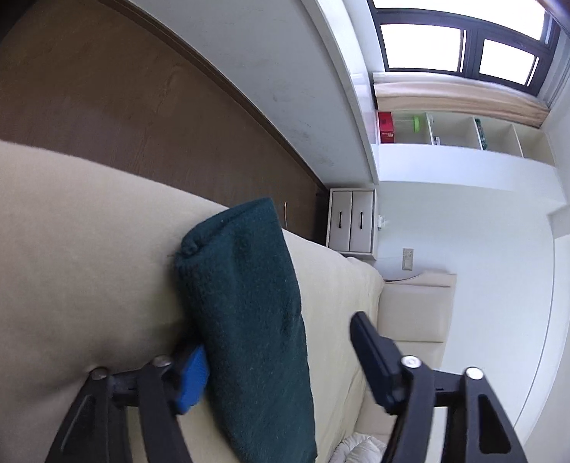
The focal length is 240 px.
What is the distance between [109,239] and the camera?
6.9 centimetres

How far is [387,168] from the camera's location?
1582mm

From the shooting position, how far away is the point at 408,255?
170.4 cm

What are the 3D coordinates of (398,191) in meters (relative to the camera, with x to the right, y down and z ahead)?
(0.847, -0.314, 1.613)

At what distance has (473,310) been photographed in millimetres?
1355

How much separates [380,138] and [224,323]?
193.9 centimetres

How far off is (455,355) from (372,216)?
4.425ft

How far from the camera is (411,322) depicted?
4.712ft

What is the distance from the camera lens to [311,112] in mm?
928

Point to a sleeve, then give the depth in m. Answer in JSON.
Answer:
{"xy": [247, 317], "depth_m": 0.111}

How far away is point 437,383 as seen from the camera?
59 mm

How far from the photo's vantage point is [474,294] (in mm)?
1380

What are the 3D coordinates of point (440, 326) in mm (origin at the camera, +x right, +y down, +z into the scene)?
(1162, 681, 1371)

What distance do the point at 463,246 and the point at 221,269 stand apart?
2.010 meters

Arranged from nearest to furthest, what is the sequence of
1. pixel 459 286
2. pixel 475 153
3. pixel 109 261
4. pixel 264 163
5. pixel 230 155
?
pixel 109 261 < pixel 230 155 < pixel 264 163 < pixel 475 153 < pixel 459 286

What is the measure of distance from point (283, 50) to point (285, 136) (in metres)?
0.559

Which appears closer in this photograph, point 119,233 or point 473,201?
point 119,233

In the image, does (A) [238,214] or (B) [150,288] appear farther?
(A) [238,214]
